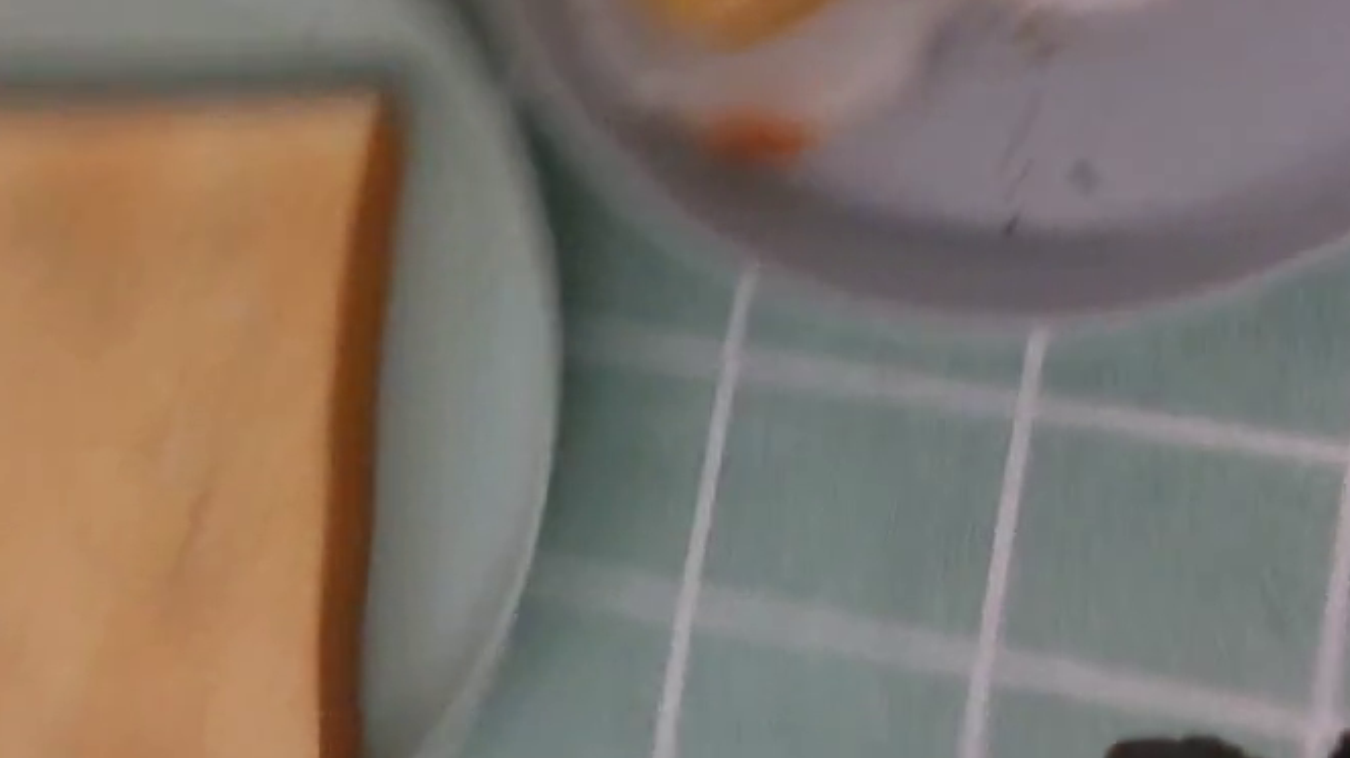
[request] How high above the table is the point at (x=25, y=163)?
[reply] 1.9 centimetres.
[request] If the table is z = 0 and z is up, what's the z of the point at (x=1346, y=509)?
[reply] 0.0 centimetres.
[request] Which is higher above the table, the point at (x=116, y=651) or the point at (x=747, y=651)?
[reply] The point at (x=116, y=651).
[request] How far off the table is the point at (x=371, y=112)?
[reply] 1.9 centimetres.
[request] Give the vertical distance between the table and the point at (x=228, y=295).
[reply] 2.0 centimetres.
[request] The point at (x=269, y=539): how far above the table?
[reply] 2.2 centimetres.
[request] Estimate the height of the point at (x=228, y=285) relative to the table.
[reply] 2.0 centimetres.
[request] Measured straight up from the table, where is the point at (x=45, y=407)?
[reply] 2.2 centimetres.
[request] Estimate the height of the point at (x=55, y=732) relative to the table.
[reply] 2.2 centimetres.
